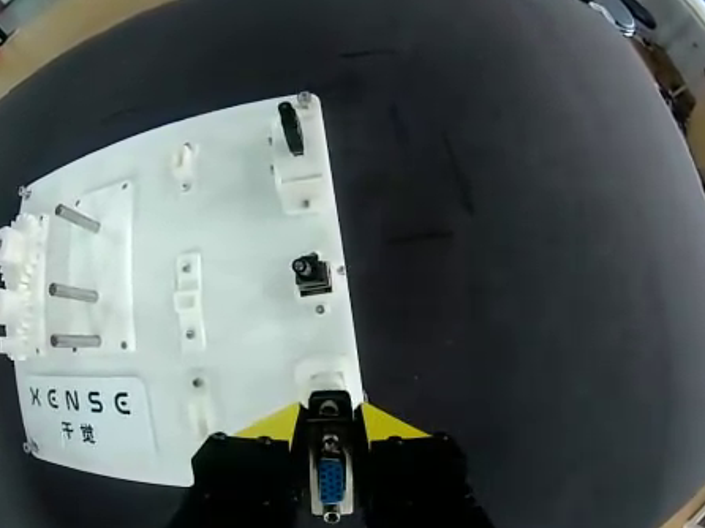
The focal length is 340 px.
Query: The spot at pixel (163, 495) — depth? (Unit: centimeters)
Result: 15.9 cm.
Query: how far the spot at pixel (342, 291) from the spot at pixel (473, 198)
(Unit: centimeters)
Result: 10.7 cm.
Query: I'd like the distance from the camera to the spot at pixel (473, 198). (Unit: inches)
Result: 8.2 in.
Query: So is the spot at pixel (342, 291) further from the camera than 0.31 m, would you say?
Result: No.
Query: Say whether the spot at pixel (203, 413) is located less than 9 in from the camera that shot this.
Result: Yes.
